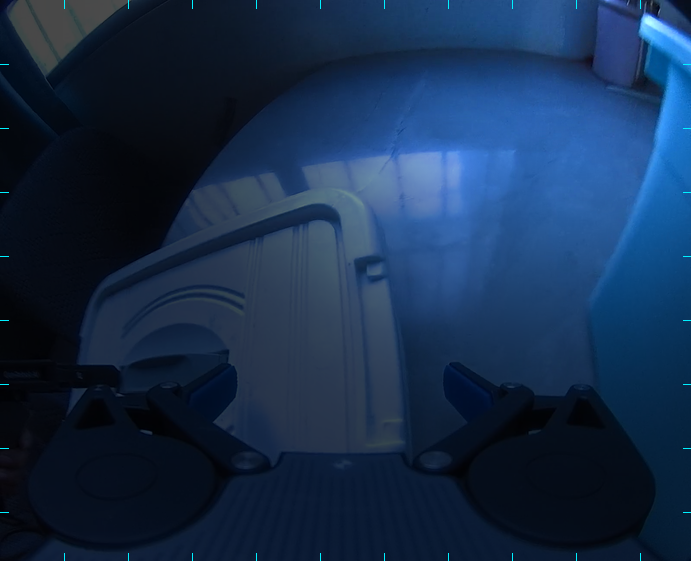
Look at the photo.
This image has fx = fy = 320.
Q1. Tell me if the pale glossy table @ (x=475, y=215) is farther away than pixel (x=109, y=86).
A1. no

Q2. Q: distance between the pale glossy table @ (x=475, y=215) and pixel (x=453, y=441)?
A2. around 0.206m

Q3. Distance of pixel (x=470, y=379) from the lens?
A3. around 0.097m

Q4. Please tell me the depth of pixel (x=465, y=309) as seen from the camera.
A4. around 0.192m

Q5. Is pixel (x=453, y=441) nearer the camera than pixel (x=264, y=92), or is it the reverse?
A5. pixel (x=453, y=441)

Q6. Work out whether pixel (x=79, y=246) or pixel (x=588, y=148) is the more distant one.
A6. pixel (x=79, y=246)

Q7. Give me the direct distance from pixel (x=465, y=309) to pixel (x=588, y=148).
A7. around 0.255m

